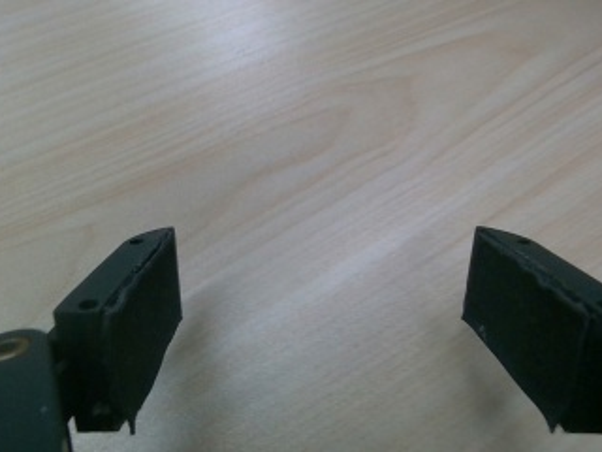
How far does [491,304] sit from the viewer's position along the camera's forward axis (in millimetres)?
88

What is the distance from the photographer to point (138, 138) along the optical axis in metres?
0.147

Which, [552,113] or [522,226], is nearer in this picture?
[522,226]

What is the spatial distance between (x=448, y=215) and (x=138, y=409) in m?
0.104

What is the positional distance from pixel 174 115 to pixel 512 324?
0.129 meters

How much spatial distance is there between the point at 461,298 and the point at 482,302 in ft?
0.097

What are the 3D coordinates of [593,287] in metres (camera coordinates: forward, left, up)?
(0.070, -0.049, -0.010)

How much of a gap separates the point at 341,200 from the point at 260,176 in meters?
0.029

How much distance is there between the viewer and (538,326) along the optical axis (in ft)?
0.244

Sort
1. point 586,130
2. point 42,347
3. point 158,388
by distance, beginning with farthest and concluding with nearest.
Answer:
point 586,130
point 158,388
point 42,347

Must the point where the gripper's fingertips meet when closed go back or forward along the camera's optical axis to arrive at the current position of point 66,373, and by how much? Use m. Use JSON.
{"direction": "back", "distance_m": 0.051}

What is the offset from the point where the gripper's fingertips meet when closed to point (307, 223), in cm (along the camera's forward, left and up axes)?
(1.7, 0.2, 0.8)

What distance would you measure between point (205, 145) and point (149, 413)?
0.088 m

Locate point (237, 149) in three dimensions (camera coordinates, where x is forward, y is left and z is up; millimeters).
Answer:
(145, 23, 27)

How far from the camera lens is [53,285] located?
0.119 metres

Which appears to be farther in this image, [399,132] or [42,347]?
[399,132]

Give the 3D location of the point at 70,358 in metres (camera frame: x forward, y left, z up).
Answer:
(0.063, 0.037, -0.021)

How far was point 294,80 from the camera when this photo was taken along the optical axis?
0.162 metres

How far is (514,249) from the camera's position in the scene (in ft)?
0.272

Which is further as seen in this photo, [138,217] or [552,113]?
[552,113]

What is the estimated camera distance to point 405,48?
172mm

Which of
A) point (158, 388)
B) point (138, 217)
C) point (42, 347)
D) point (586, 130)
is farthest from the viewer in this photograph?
point (586, 130)

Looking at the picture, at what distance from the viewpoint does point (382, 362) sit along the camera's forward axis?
0.111 metres

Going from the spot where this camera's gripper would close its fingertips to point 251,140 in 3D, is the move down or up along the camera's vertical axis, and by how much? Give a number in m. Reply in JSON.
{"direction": "up", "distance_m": 0.038}

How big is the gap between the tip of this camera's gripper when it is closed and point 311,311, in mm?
17

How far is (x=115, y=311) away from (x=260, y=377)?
5.4cm

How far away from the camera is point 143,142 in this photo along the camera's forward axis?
0.146 m
